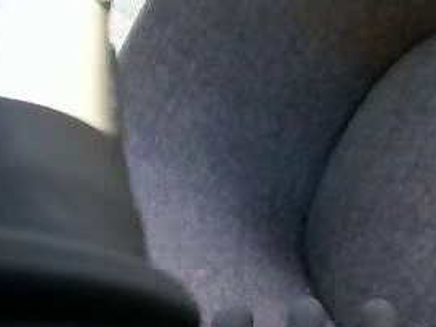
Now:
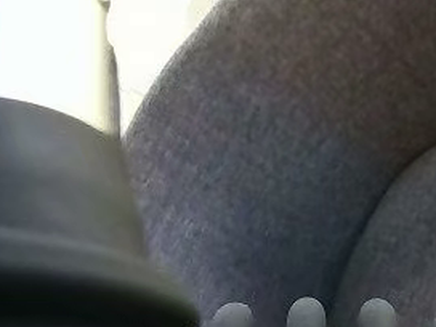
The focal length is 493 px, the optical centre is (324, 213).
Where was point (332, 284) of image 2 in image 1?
[315, 177]
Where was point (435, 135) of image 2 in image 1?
[406, 39]
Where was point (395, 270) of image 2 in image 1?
[365, 155]
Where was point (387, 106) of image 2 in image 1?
[364, 10]
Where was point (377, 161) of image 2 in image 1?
[356, 65]
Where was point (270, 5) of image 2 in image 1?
out of view
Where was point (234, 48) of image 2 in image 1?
out of view
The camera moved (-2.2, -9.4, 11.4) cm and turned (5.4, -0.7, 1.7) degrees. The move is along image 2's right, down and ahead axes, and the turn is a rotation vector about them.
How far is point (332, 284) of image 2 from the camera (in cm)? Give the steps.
In image 1: (315, 177)
Lens distortion: small
Corrected for the turn = (315, 177) rotated by (-5.4, 0.7, -1.7) degrees = (321, 224)
Shift in y = 224 − 284 = -60 px
Pixels from centre = 224 − 213 = 11 px
Depth = (focal length × move down − pixels from centre × move ahead) ÷ shift = (493 × (-9.4) − 11 × 11.4) ÷ (-60) = (-4634.2 − 125.4) ÷ (-60) = -4759.6 ÷ (-60) = 79.3 cm
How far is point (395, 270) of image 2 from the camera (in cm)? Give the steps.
In image 1: (365, 155)
Lens distortion: small
Corrected for the turn = (365, 155) rotated by (-5.4, 0.7, -1.7) degrees = (370, 200)
Shift in y = 200 − 270 = -70 px
Pixels from centre = 200 − 213 = -13 px
Depth = (focal length × move down − pixels from centre × move ahead) ÷ shift = (493 × (-9.4) − (-13) × 11.4) ÷ (-70) = (-4634.2 − (-148.2)) ÷ (-70) = -4486 ÷ (-70) = 64.1 cm
